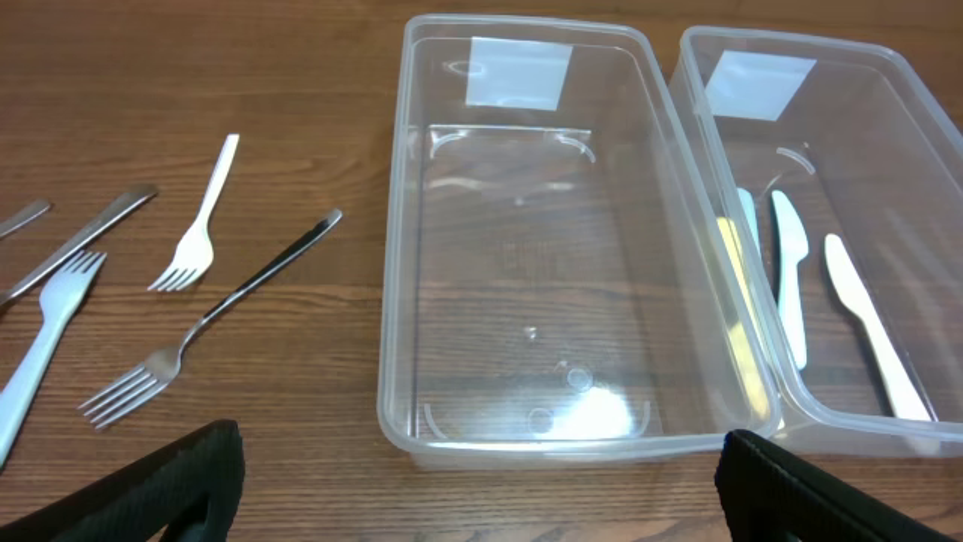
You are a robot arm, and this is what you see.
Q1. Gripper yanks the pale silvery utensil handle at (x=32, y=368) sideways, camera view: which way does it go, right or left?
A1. Right.

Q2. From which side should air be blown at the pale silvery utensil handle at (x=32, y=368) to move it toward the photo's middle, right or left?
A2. Left.

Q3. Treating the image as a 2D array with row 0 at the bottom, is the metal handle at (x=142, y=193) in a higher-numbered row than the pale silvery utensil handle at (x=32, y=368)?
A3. Yes.

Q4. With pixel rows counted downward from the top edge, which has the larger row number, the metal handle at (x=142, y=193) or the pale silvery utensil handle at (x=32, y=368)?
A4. The pale silvery utensil handle.

